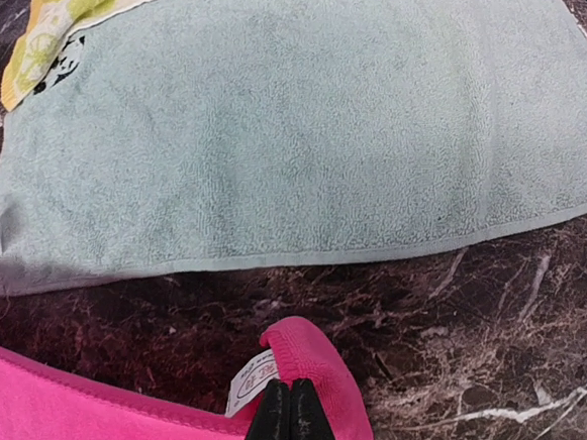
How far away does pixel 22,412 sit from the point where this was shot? 15.8 centimetres
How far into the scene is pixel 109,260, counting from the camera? 18.2 centimetres
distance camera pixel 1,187 20.8 centimetres
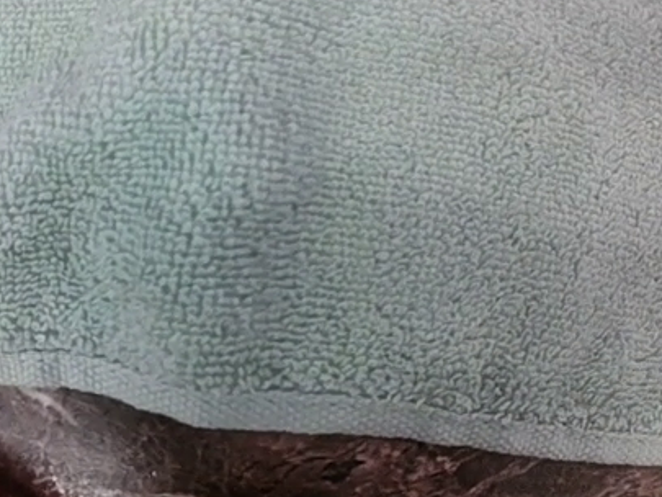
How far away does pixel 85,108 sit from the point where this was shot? 8.0 centimetres
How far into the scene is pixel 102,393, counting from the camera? 8.5 centimetres
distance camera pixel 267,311 8.5 centimetres
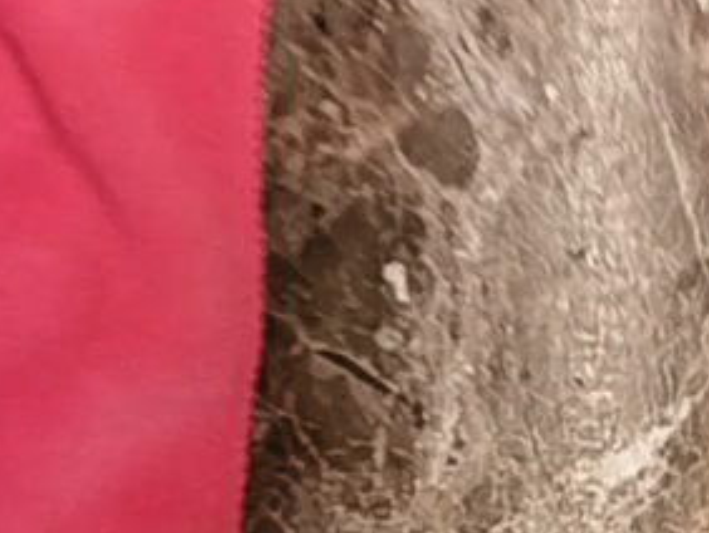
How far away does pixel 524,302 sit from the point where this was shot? 17.6 centimetres
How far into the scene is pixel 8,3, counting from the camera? 16.4 centimetres
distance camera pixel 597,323 17.8 centimetres
